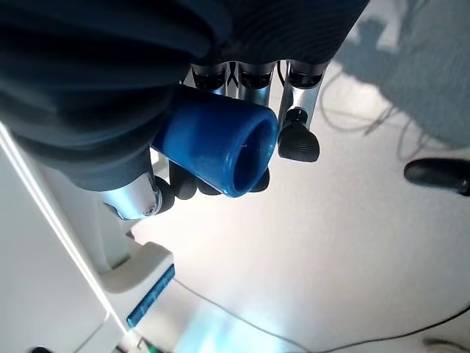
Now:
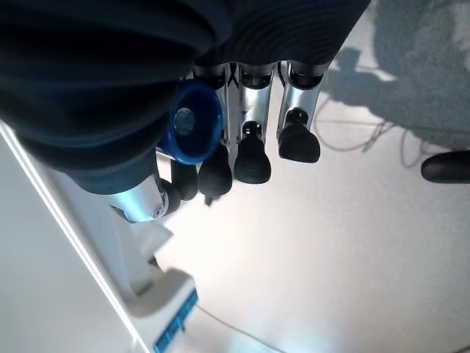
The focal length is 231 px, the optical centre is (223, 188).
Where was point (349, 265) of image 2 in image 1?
[319, 250]
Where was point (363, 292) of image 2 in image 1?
[328, 274]
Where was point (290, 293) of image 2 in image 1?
[261, 268]
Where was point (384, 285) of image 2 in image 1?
[348, 271]
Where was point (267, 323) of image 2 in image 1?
[235, 293]
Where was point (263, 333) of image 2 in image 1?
[230, 301]
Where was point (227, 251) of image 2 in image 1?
[205, 224]
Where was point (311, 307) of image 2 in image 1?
[278, 282]
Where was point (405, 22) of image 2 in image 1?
out of view
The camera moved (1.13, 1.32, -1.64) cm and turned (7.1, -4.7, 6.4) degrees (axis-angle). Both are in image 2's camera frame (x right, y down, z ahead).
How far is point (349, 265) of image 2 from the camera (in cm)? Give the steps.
Same point in image 1: (319, 250)
Lens distortion: small
Without the rotation = (319, 250) rotated by (-7.1, 4.7, -6.4) degrees = (355, 272)
Shift in y = 272 - 265 = 7 px, too small to triangulate
Depth by eye ≈ 68.3 cm
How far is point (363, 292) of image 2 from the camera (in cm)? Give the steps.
Same point in image 1: (328, 274)
Lens distortion: small
Without the rotation = (328, 274) rotated by (-7.1, 4.7, -6.4) degrees = (370, 298)
Shift in x = 370 - 363 = 7 px, too small to triangulate
Depth by eye ≈ 70.3 cm
